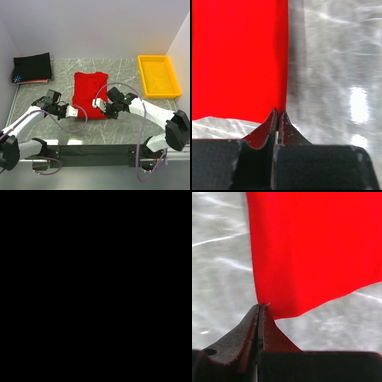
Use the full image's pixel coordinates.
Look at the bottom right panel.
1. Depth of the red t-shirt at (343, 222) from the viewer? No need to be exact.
about 19 cm
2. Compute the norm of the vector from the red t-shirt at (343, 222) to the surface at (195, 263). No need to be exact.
about 14 cm
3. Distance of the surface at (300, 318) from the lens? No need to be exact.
about 23 cm
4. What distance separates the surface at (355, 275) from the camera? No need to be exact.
about 21 cm
